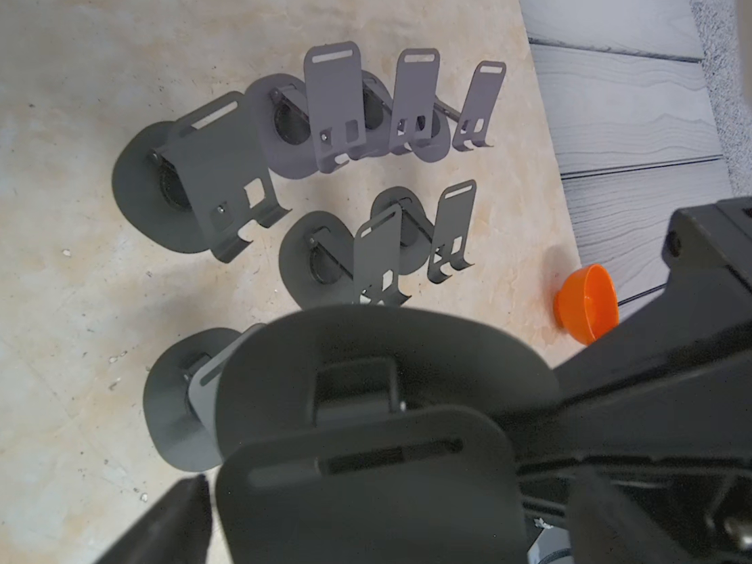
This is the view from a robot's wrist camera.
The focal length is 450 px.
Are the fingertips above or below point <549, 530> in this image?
above

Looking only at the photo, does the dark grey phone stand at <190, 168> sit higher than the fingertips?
yes

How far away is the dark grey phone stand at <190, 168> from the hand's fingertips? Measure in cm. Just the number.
20.6

